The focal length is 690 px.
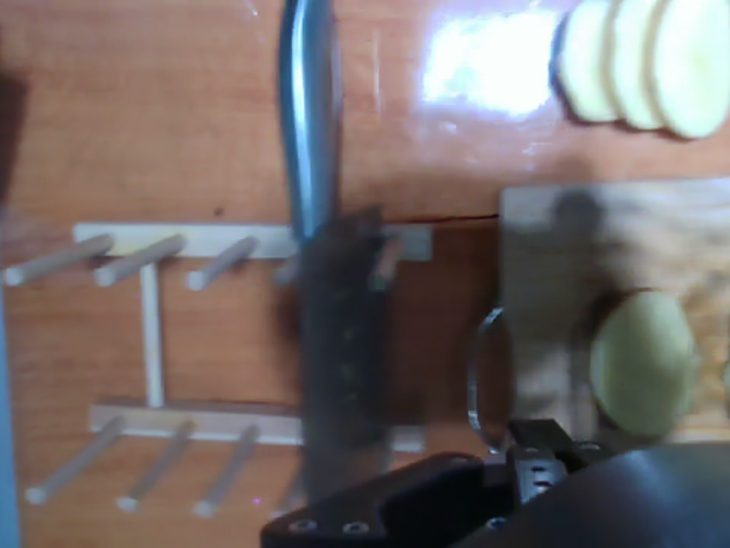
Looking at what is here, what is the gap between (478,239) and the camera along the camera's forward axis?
411 mm

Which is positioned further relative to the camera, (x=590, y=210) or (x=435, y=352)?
(x=435, y=352)

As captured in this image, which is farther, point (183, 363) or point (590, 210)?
point (183, 363)

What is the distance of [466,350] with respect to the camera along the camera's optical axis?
1.399ft

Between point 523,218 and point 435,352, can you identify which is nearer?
point 523,218

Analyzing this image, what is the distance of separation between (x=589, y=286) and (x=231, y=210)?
8.60 inches

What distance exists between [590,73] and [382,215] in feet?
0.464

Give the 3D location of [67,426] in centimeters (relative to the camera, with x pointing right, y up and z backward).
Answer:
(-19.4, -10.0, -47.0)

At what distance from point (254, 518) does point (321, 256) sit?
0.225m

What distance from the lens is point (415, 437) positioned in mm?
426

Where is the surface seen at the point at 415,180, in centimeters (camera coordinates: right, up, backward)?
(3.0, 5.6, -40.9)

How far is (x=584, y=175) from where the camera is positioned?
0.397 meters

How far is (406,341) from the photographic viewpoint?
43.0cm

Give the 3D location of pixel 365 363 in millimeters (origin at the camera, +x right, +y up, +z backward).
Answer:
(1, -51, -396)

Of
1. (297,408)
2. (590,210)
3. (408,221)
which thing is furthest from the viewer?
(297,408)

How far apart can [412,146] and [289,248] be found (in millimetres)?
94

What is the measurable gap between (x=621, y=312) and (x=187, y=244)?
0.254 meters

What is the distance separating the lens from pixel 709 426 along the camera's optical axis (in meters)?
0.403

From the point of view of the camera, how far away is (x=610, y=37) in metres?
0.353

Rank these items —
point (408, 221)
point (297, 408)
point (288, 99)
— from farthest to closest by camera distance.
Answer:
point (297, 408) → point (408, 221) → point (288, 99)

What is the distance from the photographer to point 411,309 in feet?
1.395

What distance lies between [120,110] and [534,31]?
0.245 m

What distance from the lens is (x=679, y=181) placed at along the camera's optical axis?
37.5cm
